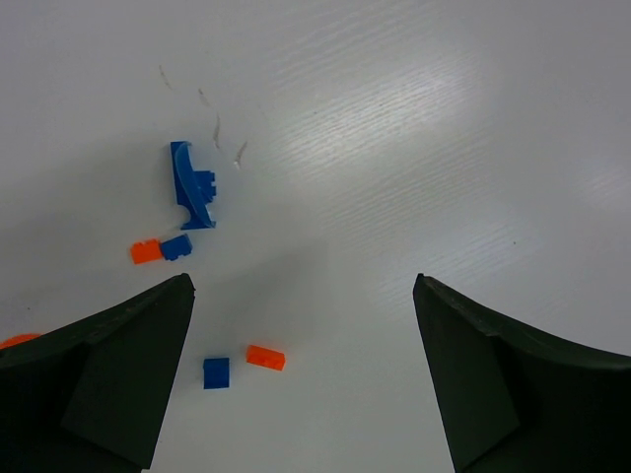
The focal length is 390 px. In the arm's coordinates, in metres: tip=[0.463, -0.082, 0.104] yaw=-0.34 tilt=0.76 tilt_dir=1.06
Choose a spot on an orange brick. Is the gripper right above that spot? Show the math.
Orange brick: pixel (263, 357)
Spot straight below the gripper: (283, 248)
Error right in the picture ≈ -0.014 m
Error up in the picture ≈ -0.069 m
Picture right, in the arm's axes = (cos(yaw), sin(yaw)) = (cos(-0.34), sin(-0.34)) = (0.943, -0.333)
Picture up, in the arm's axes = (-sin(yaw), cos(yaw)) = (0.333, 0.943)
Move = error right × picture right + error up × picture up = -0.014 × (0.943, -0.333) + (-0.069) × (0.333, 0.943) = (-0.036, -0.060) m
Target = tip + move = (0.463, -0.082) + (-0.036, -0.060) = (0.427, -0.142) m
Length of the move = √((-0.036)² + (-0.060)²) = 0.070 m
Lined up (within 0.02 m)? 0.070 ≥ 0.02, so no
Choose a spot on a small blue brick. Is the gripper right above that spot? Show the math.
Small blue brick: pixel (215, 367)
Spot straight below the gripper: (283, 248)
Error right in the picture ≈ -0.044 m
Error up in the picture ≈ -0.074 m
Picture right, in the arm's axes = (cos(yaw), sin(yaw)) = (cos(-0.34), sin(-0.34)) = (0.943, -0.333)
Picture up, in the arm's axes = (-sin(yaw), cos(yaw)) = (0.333, 0.943)
Move = error right × picture right + error up × picture up = -0.044 × (0.943, -0.333) + (-0.074) × (0.333, 0.943) = (-0.066, -0.055) m
Target = tip + move = (0.463, -0.082) + (-0.066, -0.055) = (0.397, -0.137) m
Length of the move = √((-0.066)² + (-0.055)²) = 0.086 m
Lined up (within 0.02 m)? 0.086 ≥ 0.02, so no
